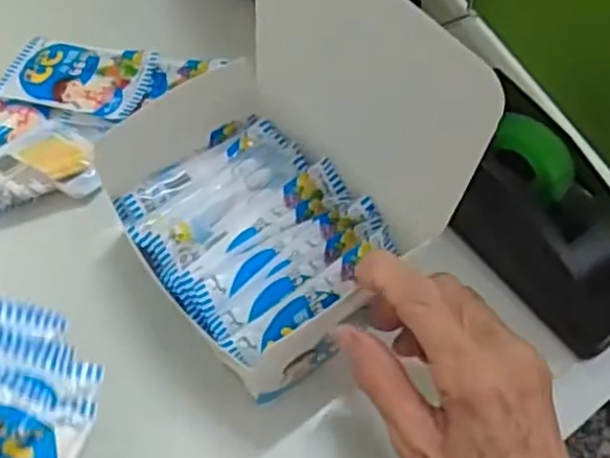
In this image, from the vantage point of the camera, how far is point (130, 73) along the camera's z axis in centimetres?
48.0

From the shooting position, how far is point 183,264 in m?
0.37

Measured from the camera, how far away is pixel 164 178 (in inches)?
16.31

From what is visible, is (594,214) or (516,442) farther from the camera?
(594,214)

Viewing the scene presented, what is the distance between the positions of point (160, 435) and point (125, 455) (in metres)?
0.02

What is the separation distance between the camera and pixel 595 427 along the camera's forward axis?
40.72 inches

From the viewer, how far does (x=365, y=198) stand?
1.247 ft

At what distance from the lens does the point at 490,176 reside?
39.5 centimetres

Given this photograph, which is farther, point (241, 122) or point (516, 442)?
point (241, 122)

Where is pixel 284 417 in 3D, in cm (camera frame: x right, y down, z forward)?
(-1.1, 10.0, 38.2)

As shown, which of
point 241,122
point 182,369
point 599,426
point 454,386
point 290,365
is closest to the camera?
point 454,386

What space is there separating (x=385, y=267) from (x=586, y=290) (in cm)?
13.2

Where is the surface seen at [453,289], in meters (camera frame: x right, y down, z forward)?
(0.066, 0.027, 0.323)

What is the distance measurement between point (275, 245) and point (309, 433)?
0.10 m

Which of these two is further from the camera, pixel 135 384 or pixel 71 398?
pixel 135 384

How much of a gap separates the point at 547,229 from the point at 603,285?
1.51 inches

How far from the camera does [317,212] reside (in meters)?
0.39

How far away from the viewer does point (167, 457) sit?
1.222 ft

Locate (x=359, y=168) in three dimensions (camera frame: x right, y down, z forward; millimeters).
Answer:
(29, -32, 379)

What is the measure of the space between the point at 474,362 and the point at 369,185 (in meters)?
0.12

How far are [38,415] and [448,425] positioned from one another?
0.17m

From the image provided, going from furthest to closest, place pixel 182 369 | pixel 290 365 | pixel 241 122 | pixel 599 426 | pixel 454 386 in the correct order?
pixel 599 426, pixel 241 122, pixel 182 369, pixel 290 365, pixel 454 386

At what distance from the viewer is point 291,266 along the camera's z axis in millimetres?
371
